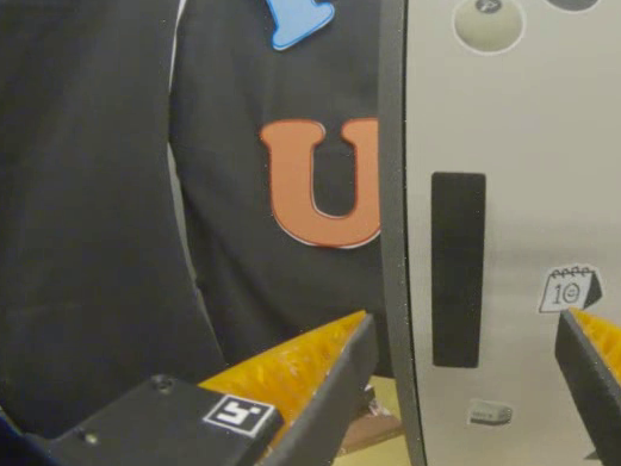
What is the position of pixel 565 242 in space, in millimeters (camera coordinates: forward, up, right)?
(208, -13, 161)

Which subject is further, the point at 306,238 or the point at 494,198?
the point at 306,238

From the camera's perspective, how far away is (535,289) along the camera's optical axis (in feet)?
0.74

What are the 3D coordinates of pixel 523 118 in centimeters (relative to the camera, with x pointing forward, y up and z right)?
(19.6, 7.9, 12.7)

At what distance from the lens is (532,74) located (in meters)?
0.18

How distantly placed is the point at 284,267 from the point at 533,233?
687mm

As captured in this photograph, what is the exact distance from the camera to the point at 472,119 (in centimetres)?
21.1

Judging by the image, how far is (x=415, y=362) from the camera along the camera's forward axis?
289mm

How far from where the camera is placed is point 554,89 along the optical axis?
0.18 metres

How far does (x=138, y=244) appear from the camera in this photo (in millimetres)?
865

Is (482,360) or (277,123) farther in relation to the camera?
(277,123)

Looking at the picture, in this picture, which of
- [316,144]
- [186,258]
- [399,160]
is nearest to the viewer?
[399,160]

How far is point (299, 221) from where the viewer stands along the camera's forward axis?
2.704ft

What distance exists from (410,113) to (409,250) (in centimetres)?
10.6

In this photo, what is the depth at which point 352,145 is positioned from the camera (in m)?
0.75

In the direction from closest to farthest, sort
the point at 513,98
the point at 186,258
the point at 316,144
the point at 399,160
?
the point at 513,98
the point at 399,160
the point at 316,144
the point at 186,258

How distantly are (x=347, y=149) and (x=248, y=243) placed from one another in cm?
34.3

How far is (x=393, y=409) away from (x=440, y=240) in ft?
1.83

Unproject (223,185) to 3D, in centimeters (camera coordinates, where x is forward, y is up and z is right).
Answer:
(89.7, 11.8, -21.2)

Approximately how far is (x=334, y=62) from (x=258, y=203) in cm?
38.9

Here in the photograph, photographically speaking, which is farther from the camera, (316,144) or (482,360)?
(316,144)

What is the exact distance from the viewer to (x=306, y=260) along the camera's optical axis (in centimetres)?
83.7

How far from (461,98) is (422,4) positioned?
81mm
